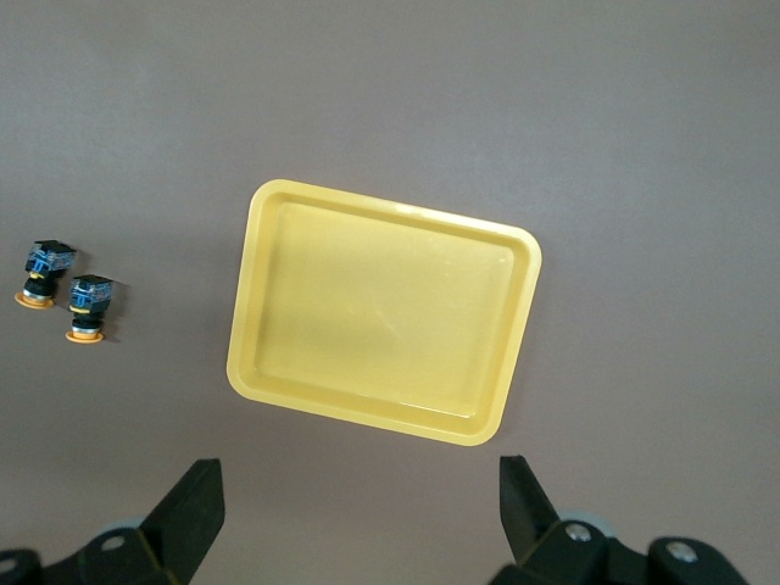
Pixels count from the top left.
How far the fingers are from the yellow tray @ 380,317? 0.41 meters in a straight line.
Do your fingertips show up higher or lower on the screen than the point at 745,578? The fingertips are higher in the picture.
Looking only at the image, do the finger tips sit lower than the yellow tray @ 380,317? Yes.
